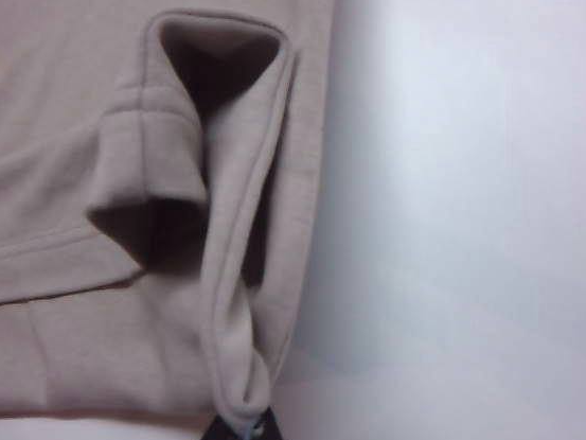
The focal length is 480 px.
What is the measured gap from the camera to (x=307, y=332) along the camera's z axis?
14.5cm

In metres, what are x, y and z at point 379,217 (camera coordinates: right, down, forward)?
(0.025, -0.001, 0.139)

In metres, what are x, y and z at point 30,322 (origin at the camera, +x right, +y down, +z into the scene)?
(-0.114, 0.045, 0.210)

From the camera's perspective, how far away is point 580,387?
112 mm

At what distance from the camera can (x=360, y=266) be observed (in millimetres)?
140

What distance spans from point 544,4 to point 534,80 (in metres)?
0.020

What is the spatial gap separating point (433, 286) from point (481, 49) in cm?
6.6

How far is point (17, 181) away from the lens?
228mm

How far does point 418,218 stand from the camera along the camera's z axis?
13.4cm

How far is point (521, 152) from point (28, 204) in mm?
206

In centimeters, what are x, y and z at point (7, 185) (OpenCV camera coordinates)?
(-13.7, -1.7, 23.1)

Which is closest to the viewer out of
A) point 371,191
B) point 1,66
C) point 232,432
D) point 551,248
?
point 232,432

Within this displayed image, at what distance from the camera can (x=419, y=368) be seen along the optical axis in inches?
5.09

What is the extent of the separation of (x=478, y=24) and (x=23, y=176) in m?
0.203

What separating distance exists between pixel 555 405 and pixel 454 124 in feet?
0.243

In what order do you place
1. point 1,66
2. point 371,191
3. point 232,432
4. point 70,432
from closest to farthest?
point 232,432 → point 371,191 → point 70,432 → point 1,66

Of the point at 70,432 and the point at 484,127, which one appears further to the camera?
the point at 70,432

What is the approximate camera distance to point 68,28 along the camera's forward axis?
229mm

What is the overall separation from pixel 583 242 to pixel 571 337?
2.3 cm

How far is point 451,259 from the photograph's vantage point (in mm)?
130

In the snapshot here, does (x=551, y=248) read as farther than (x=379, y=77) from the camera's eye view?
No

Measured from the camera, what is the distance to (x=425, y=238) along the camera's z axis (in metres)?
0.133

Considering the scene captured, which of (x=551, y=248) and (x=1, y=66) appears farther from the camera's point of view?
(x=1, y=66)
